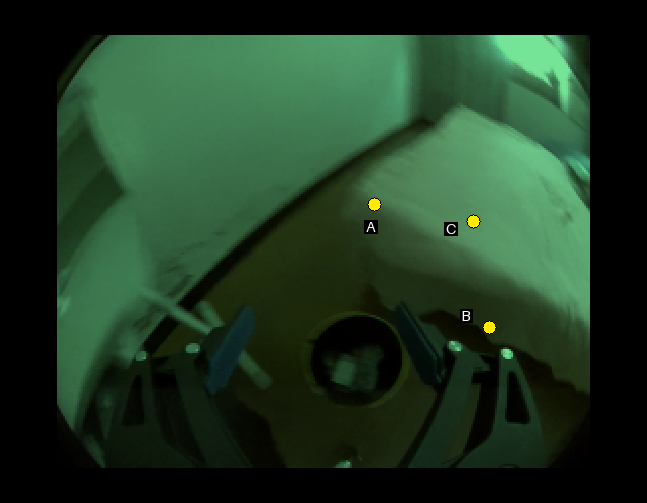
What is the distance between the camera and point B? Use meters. Approximately 0.371 metres.
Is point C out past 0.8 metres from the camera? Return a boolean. False
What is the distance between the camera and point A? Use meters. Approximately 0.466 metres.
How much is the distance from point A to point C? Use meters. Approximately 0.255 metres.
